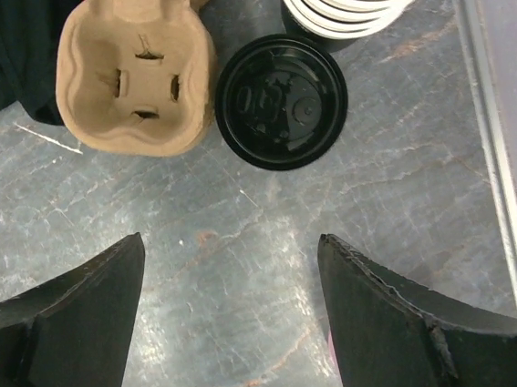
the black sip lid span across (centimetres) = 9.0
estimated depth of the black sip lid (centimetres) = 27.9
